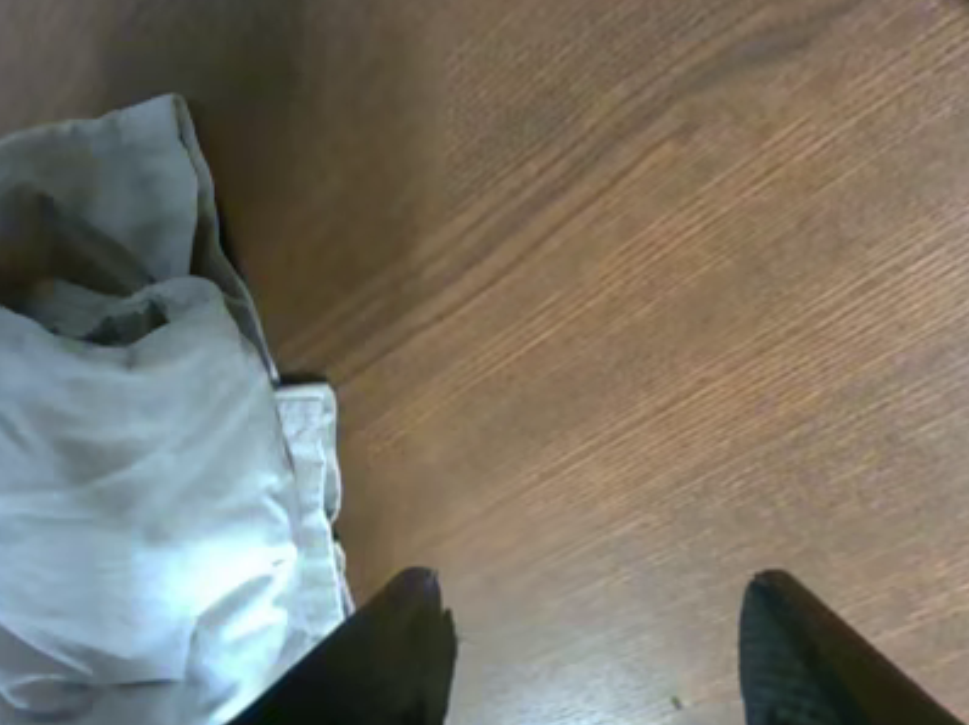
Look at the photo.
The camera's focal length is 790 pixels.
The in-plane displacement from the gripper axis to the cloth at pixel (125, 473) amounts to 7 inches to the left and 4 inches down.
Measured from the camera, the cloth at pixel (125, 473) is 11 inches away.
